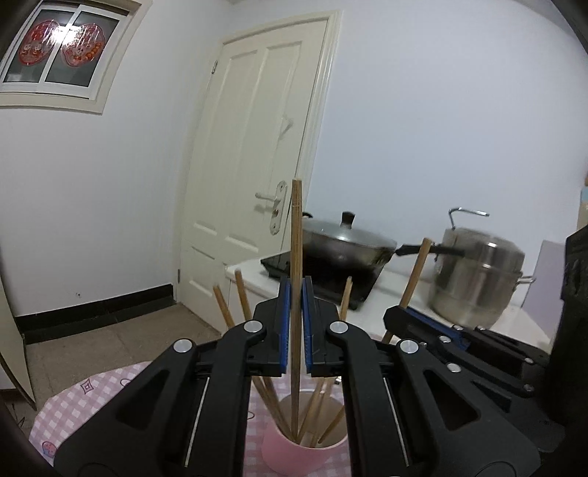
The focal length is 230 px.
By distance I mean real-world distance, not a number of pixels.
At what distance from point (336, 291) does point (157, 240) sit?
4.475ft

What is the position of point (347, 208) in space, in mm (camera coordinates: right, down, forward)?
(208, -73, 898)

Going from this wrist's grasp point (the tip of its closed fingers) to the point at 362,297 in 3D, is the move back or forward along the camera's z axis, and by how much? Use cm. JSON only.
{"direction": "forward", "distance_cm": 32.9}

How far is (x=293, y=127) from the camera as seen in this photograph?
98.6cm

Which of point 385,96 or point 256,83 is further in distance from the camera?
point 256,83

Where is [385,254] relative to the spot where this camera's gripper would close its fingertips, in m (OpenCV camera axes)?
(0.221, 0.032, 0.400)

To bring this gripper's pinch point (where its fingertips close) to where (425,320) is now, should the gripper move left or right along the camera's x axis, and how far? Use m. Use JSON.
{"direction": "right", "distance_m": 0.079}

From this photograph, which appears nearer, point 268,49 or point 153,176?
point 268,49

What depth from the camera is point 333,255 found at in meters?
0.557

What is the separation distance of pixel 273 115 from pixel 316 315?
112.6 centimetres

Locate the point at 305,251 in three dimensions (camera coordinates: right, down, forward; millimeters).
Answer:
(25, 67, 613)

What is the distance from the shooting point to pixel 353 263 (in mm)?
549

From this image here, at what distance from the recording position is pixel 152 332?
43.72 inches

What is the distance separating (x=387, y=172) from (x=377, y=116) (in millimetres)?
237

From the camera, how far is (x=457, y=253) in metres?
0.392

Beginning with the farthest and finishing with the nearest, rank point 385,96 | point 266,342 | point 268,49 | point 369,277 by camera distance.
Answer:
point 268,49 > point 385,96 > point 369,277 > point 266,342

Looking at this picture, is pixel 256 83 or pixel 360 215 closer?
pixel 360 215

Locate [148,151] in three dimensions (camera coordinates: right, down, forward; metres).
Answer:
(-0.915, -0.469, 1.145)

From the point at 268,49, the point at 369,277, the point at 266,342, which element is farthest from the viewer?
the point at 268,49

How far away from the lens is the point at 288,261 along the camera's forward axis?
602 mm

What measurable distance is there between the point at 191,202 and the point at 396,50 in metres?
1.444

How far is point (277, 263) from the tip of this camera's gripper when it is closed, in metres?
0.444

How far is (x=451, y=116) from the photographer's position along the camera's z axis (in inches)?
25.98

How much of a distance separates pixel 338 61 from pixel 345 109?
276 millimetres

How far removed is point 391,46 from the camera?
2.376 ft

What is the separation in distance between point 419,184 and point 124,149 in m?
1.517

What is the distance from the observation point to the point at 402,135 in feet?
2.521
